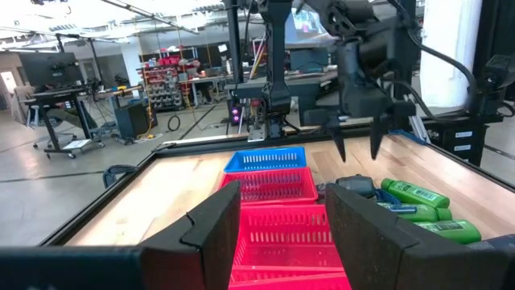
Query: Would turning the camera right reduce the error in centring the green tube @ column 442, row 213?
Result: yes
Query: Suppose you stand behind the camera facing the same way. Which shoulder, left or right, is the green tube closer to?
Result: right
